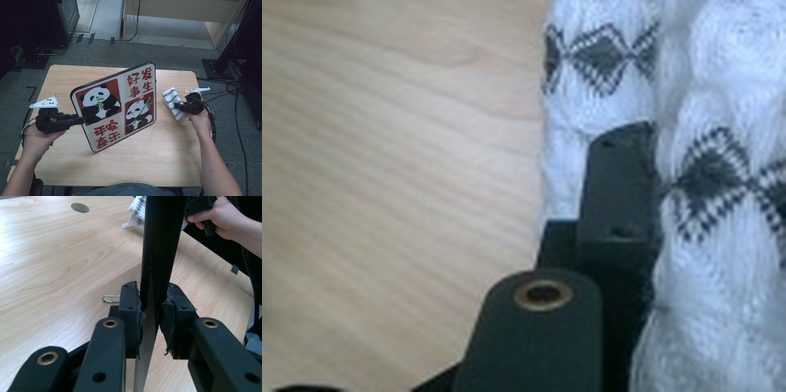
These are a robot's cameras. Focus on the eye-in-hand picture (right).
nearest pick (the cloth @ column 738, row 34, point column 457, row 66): The cloth @ column 738, row 34
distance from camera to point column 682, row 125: 3 inches
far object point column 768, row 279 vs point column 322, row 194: Point column 322, row 194
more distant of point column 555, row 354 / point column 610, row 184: Point column 610, row 184
